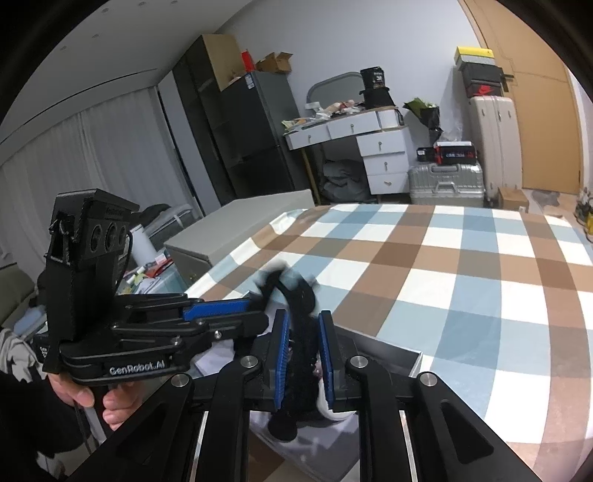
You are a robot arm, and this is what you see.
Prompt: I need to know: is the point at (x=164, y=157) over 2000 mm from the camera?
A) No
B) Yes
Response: B

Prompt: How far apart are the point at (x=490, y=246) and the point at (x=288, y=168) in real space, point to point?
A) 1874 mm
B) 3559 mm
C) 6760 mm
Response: A

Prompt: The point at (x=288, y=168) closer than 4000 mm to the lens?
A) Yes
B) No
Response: A

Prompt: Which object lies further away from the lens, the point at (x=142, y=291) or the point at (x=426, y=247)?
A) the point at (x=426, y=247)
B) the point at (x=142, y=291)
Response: B

